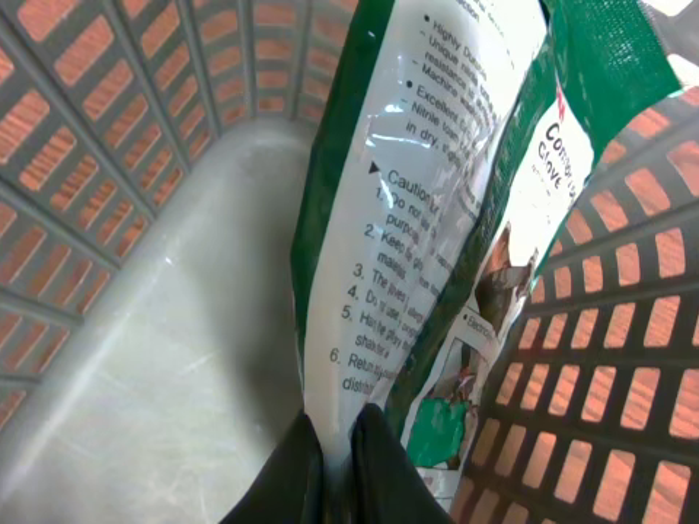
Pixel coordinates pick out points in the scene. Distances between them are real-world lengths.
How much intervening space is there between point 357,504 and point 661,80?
182 mm

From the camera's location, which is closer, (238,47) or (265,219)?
(238,47)

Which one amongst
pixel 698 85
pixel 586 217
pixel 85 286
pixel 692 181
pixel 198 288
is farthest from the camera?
pixel 198 288

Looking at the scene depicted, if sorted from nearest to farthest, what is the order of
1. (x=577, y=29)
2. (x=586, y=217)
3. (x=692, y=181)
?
(x=577, y=29) → (x=692, y=181) → (x=586, y=217)

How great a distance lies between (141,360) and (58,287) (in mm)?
72

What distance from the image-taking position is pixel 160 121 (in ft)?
0.739

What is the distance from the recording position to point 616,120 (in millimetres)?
174

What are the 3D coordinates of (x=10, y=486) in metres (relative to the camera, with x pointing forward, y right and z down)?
(0.243, -0.181, 0.120)

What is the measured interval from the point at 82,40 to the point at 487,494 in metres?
0.264

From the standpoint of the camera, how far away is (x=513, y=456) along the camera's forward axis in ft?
0.790

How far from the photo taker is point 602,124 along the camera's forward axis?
0.171 meters

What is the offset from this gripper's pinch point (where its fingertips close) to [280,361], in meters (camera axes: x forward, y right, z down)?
(0.188, -0.037, 0.026)

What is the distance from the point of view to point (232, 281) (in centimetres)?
28.8

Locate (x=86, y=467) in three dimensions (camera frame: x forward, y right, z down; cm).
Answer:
(25.2, -14.4, 11.3)

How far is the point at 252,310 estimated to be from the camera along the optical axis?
287mm

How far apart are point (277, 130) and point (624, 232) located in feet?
0.686

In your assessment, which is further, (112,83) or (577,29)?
(112,83)

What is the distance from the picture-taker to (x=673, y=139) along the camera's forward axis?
0.202 meters

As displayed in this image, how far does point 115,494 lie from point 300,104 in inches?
9.79

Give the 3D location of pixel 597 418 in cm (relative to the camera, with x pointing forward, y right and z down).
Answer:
(20.9, 10.8, 6.8)

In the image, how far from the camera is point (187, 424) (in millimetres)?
267

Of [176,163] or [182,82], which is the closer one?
[182,82]

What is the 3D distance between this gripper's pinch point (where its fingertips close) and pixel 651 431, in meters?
0.152

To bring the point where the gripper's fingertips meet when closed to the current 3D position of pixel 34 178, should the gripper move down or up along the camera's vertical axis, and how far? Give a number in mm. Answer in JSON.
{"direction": "up", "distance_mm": 64}

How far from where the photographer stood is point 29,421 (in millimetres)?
246

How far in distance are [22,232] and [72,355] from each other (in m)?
0.105

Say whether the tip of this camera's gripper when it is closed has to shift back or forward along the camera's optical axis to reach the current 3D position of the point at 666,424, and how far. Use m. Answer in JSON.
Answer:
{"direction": "forward", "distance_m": 0.085}
